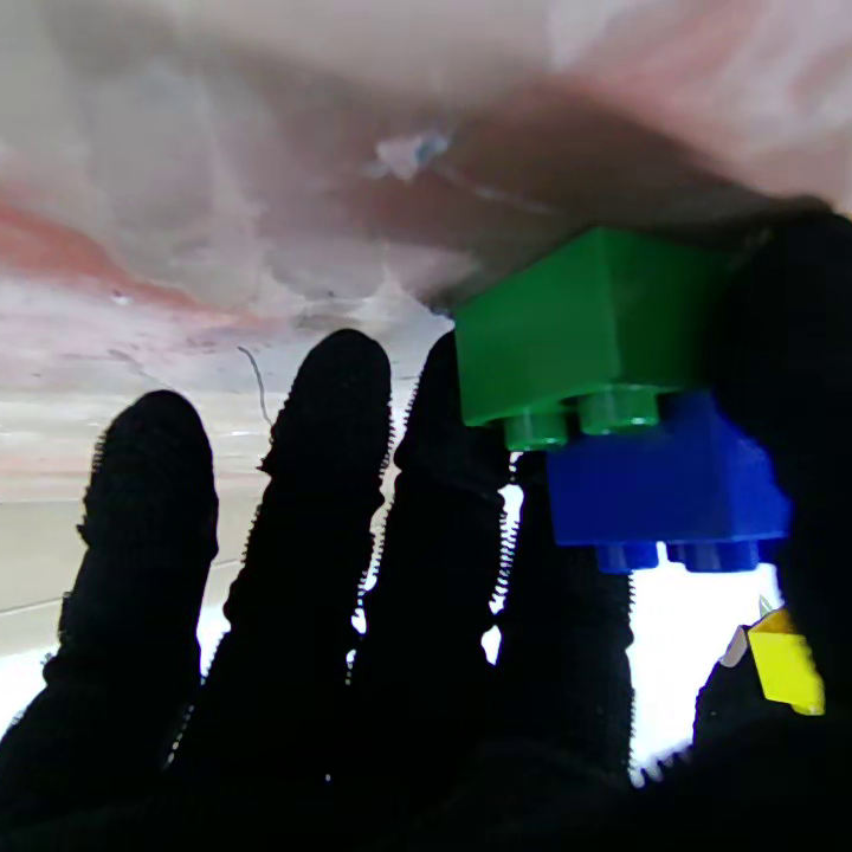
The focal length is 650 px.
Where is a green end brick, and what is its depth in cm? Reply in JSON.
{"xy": [580, 341], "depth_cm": 7.9}
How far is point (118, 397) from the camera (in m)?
0.15
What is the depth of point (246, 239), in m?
0.08
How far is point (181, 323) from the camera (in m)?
0.10
